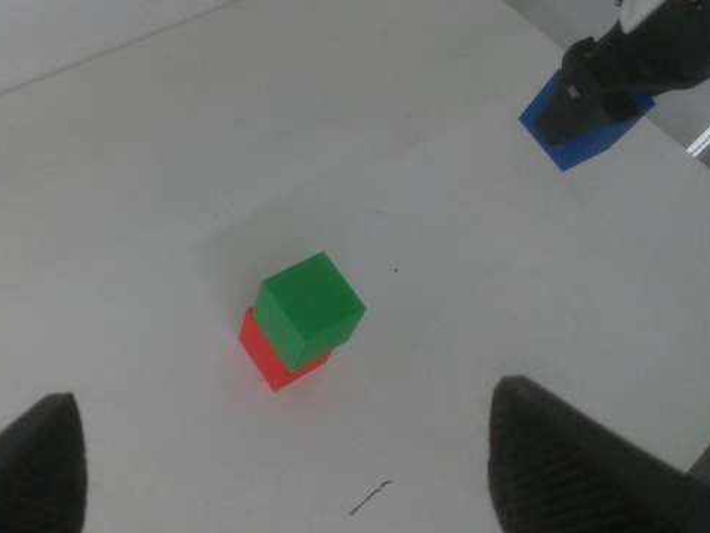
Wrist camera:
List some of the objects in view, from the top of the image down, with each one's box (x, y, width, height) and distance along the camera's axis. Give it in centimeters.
1. green cube: [253, 252, 112, 120]; 42.7 cm
2. red cube: [240, 308, 91, 84]; 49.4 cm

